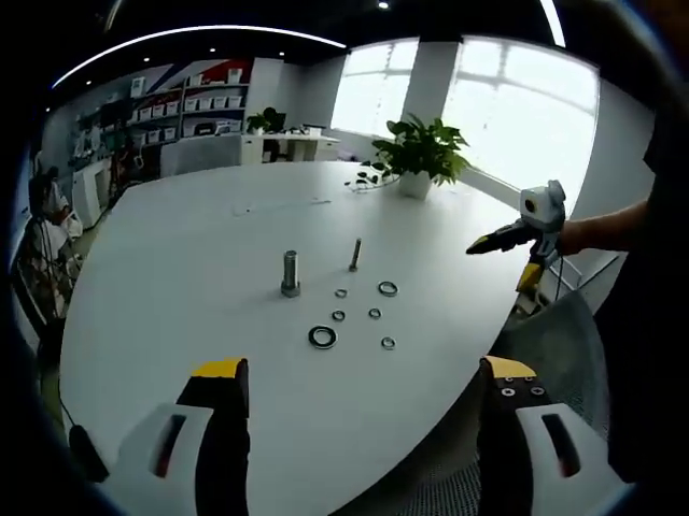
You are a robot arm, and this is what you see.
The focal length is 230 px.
From where the picture was taken, the bolts seen at (289, 271) are about 300mm away.
Judging by eye, the surface at (276, 281) is 328mm from the camera.
Depth-wise, of the surface at (392, 302) and the surface at (475, 141), the nearer is the surface at (392, 302).
Taking depth into account, the surface at (276, 281) and the bolts seen at (289, 271) are 44mm apart.
The distance between the lens and the surface at (382, 196) is 762mm.
In this photo, of the surface at (511, 174) and the surface at (474, 181), the more distant one is the surface at (474, 181).
Judging by eye, the surface at (421, 270) is 423mm from the camera.
